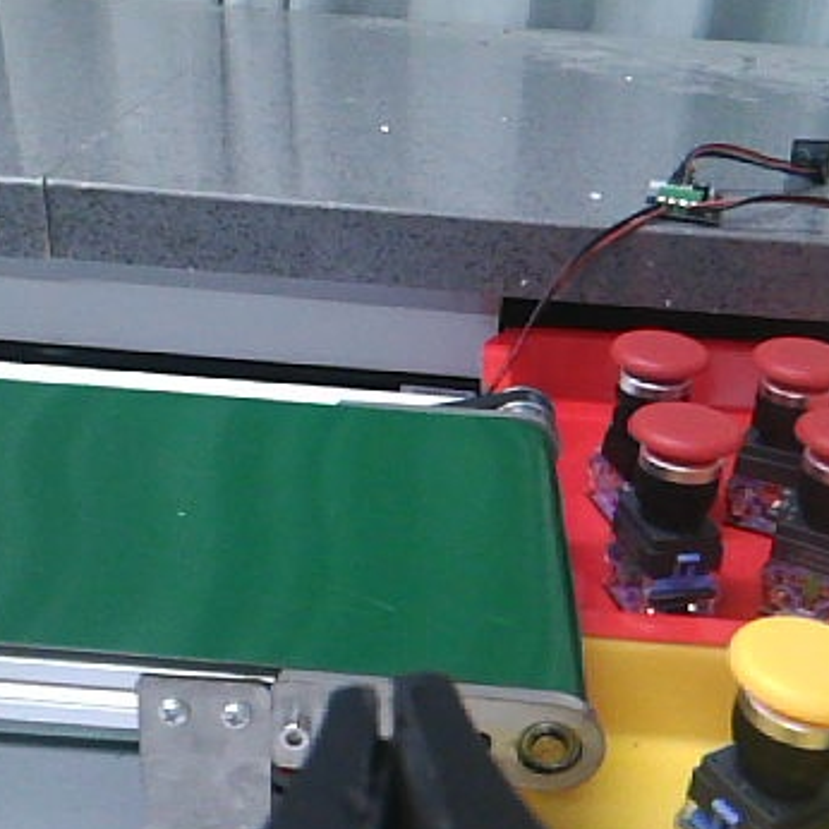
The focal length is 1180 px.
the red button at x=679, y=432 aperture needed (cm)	3.6
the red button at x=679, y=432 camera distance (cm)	39.7
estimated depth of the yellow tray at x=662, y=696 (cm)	37.5
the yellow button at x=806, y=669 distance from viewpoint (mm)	289
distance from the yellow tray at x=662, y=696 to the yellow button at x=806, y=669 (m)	0.090
